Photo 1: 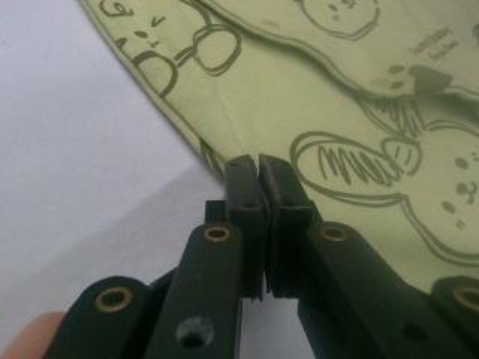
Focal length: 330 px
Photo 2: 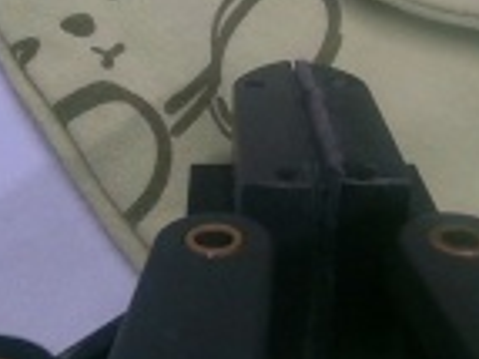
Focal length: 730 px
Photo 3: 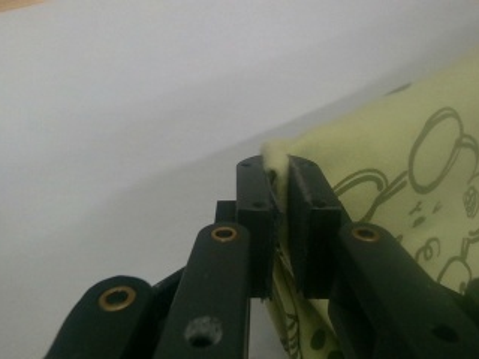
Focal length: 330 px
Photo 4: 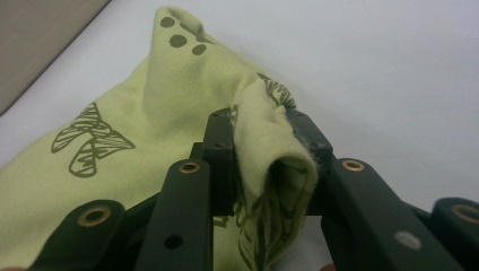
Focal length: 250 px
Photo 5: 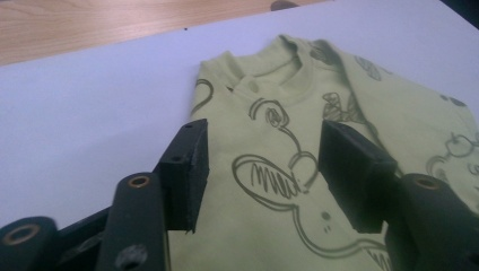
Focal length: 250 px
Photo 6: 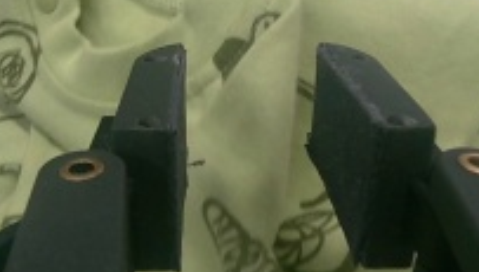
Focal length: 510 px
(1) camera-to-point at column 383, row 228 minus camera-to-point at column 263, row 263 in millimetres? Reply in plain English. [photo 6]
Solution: -28mm.
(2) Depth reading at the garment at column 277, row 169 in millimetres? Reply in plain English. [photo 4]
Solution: It's 80mm away.
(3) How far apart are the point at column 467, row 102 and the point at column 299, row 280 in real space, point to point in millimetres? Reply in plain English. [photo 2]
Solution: My estimate is 59mm.
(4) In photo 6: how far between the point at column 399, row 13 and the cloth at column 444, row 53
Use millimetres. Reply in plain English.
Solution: It comes to 16mm.
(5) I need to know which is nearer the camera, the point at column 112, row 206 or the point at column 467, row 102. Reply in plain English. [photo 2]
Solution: The point at column 112, row 206, it seems.
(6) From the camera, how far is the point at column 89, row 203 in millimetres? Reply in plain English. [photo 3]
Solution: Depth: 157mm.
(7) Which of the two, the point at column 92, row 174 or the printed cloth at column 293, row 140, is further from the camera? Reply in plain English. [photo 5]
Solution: The printed cloth at column 293, row 140 is deeper.
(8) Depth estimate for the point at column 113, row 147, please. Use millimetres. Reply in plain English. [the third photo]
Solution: Maybe 174mm.
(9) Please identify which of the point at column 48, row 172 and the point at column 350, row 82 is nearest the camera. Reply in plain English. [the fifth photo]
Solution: Should be the point at column 48, row 172.
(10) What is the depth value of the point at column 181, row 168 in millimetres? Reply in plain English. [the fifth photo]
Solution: It's roughly 73mm from the lens.
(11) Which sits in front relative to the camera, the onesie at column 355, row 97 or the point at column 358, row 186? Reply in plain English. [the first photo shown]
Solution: the point at column 358, row 186
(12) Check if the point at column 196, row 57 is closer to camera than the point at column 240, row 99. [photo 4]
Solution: Nope
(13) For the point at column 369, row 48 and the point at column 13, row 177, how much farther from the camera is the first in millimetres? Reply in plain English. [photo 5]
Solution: Roughly 136mm farther from the camera.
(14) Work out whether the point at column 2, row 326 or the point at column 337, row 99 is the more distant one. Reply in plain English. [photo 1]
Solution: The point at column 337, row 99 sits farther back.
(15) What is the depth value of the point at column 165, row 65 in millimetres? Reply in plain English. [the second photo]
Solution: The camera is 110mm from the point at column 165, row 65.
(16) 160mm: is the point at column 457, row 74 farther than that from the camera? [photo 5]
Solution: Yep
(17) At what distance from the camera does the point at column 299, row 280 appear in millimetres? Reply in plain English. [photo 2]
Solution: Maybe 79mm.
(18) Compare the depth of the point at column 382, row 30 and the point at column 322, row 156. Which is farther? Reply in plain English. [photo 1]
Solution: Looks like the point at column 382, row 30.
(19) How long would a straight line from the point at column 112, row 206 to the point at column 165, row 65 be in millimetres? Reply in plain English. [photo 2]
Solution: About 24mm.
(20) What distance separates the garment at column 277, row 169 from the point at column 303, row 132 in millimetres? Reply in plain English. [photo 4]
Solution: Roughly 16mm.
